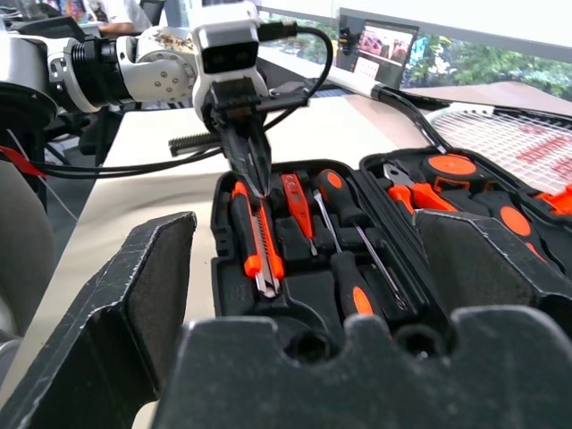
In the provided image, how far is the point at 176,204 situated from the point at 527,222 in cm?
31.9

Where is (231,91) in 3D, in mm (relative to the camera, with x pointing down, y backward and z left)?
(-93, -275, 39)

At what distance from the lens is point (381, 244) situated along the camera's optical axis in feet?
0.913

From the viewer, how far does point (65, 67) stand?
30.9 centimetres

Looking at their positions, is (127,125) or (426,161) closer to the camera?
(426,161)

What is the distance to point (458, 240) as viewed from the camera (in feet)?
0.262

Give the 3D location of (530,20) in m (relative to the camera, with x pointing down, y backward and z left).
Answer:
(-0.405, -0.744, -0.529)

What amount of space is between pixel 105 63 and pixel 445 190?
0.337 m

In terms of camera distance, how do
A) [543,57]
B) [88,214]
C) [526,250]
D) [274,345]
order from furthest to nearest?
[543,57]
[88,214]
[526,250]
[274,345]

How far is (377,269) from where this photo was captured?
0.868 ft

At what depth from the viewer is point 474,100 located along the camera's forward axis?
60.7cm

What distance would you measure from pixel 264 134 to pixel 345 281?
13.2 cm

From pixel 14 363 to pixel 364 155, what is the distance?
39.7 centimetres

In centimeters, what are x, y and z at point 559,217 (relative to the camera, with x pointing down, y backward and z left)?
(0.6, -28.5, -22.8)

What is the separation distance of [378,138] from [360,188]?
7.45 inches

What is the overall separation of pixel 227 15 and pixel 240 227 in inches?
6.15

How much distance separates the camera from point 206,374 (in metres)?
0.042

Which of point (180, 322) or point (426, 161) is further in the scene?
point (426, 161)

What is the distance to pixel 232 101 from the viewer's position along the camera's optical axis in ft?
0.888

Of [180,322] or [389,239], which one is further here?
[389,239]

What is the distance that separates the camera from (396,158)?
15.35 inches

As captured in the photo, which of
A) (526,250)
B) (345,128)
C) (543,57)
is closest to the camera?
(526,250)

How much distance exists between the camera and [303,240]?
0.284 metres
